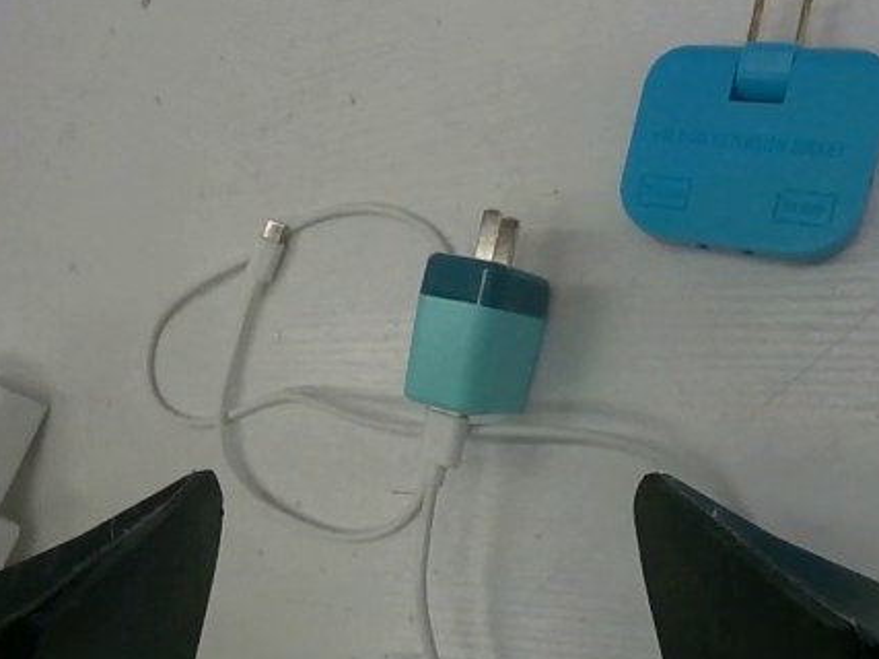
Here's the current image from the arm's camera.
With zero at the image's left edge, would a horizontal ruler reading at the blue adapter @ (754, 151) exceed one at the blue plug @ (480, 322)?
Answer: Yes.
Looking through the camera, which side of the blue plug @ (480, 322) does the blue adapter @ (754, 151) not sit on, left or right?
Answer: Left.
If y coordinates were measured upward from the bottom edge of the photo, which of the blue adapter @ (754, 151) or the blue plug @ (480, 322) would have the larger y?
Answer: The blue adapter.
